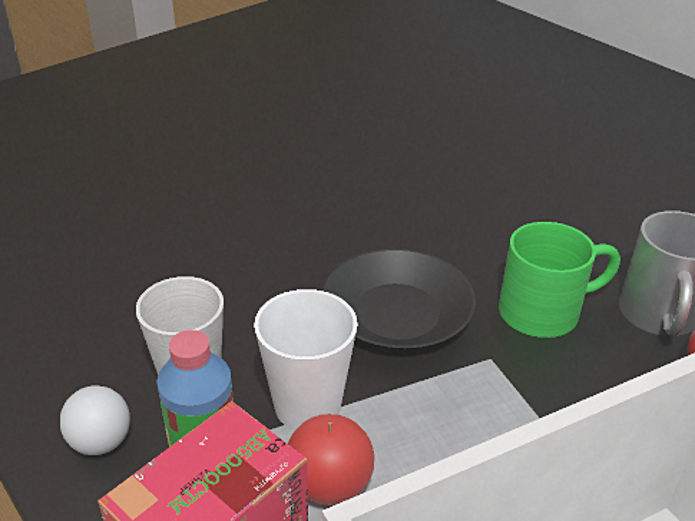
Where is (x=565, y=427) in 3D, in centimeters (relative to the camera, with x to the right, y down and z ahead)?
(12.7, 9.8, 49.5)

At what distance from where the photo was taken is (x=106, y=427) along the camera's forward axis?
65.0 centimetres

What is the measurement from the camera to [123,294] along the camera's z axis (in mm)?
840

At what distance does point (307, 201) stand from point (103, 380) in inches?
13.38

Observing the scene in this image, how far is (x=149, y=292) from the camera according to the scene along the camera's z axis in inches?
27.42

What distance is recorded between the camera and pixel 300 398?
0.668m

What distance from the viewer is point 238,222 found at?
3.086ft

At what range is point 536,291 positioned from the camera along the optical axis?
0.771 metres

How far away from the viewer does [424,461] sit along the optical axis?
68.1 centimetres

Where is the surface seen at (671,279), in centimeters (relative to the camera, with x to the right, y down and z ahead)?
(29.0, 1.8, 76.9)

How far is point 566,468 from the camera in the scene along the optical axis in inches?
20.81

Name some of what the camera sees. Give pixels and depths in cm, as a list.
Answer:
- plate (403,296): 83.9 cm
- mug (549,291): 76.7 cm
